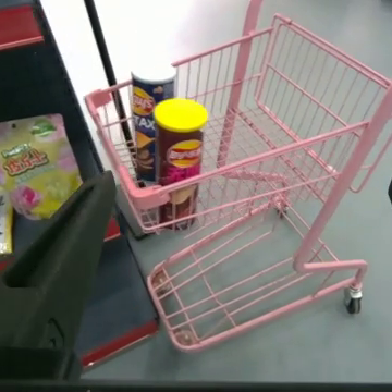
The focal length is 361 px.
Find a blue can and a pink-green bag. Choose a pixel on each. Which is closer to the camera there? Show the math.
Blue can: at (148, 98), depth: about 55.6 cm
Pink-green bag: at (28, 163), depth: about 67.7 cm
Depths: 55.6 < 67.7
Answer: blue can
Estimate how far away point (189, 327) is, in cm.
106.0
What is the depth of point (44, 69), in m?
0.779
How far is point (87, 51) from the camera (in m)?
2.143
